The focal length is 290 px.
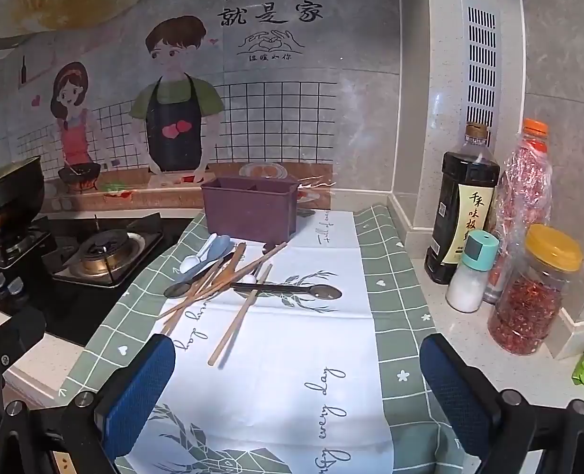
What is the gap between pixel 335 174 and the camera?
26.59 inches

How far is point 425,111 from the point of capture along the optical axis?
1.393ft

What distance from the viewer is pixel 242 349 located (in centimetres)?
33.1

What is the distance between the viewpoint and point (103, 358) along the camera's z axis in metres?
0.291

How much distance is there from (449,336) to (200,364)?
324mm

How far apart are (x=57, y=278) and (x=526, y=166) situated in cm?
81.7

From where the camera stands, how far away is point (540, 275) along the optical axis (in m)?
0.253

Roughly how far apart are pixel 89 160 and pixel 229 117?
0.478 meters

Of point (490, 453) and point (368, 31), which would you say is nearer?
point (490, 453)

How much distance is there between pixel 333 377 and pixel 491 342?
233 mm

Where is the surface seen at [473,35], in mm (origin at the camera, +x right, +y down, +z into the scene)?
(297, -341, 326)

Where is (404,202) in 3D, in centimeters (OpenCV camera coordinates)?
(23.1, -7.1, 56.5)

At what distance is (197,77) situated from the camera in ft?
1.948

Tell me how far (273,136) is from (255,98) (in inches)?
3.93

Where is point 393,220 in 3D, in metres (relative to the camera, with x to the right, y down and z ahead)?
(0.218, -0.036, 0.603)

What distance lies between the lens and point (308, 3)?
492mm

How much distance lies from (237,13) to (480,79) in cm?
52.3

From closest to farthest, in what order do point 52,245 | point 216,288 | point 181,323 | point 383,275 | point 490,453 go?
point 490,453, point 181,323, point 216,288, point 383,275, point 52,245

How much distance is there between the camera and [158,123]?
0.654 m

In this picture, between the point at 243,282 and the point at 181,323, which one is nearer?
the point at 181,323

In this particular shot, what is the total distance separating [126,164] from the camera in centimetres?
71.2

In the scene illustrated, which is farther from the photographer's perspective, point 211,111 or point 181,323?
point 211,111

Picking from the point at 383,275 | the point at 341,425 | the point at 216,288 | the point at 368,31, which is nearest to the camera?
the point at 341,425
